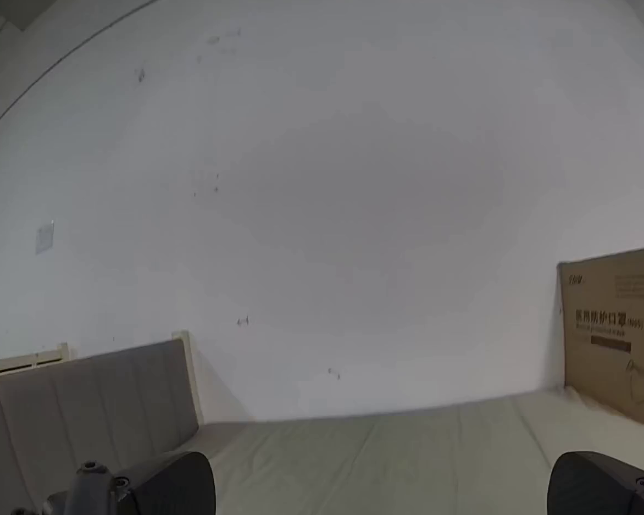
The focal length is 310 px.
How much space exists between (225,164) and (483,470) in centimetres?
136.9

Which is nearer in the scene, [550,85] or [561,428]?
[561,428]

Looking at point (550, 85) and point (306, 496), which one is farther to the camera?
point (550, 85)

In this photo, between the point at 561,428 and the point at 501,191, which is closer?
the point at 561,428

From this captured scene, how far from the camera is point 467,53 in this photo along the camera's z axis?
115.5cm

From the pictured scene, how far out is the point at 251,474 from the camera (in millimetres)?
668

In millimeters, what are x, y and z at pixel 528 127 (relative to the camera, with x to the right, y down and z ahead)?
(828, -596, 1066)

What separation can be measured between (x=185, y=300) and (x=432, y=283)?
0.968m

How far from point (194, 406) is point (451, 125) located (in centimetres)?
150.6

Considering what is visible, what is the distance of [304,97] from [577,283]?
1.302m

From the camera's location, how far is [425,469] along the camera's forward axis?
575 millimetres

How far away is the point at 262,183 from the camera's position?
1.219 meters

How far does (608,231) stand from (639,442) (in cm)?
94.6

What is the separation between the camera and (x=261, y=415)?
1097 millimetres

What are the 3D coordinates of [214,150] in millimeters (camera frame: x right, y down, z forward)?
(-472, -465, 1279)

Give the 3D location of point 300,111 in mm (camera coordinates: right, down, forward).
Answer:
(-106, -609, 1238)

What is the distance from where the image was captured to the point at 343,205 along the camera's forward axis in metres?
1.154

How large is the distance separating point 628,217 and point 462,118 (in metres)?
0.886

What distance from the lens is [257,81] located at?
129.8 cm

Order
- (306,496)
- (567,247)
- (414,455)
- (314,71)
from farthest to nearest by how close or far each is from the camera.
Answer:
(314,71)
(567,247)
(414,455)
(306,496)

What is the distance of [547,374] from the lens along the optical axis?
0.930 metres

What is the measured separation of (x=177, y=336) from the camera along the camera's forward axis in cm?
116.9

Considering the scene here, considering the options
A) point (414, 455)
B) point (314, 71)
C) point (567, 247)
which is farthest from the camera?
point (314, 71)
